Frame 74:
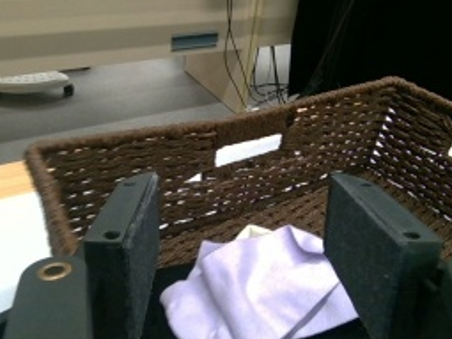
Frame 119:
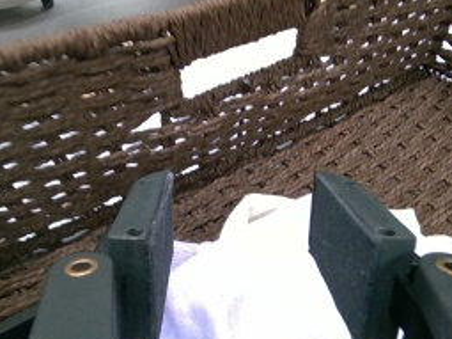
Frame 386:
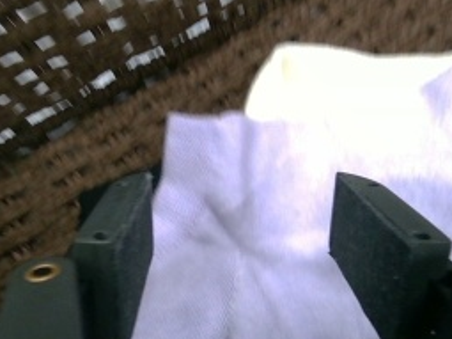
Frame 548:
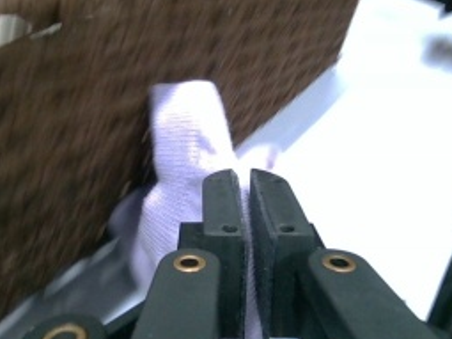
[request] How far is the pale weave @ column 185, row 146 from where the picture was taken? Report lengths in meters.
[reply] 0.13 metres
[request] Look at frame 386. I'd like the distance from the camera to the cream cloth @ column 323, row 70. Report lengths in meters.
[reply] 0.15 metres
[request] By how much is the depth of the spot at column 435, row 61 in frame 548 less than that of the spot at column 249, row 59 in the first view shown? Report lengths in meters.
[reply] 1.42 metres
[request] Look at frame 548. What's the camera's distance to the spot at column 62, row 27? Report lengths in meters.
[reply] 0.10 metres
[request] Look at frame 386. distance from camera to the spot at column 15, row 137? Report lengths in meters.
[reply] 0.17 metres
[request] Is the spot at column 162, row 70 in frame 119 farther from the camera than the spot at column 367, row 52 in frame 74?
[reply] no
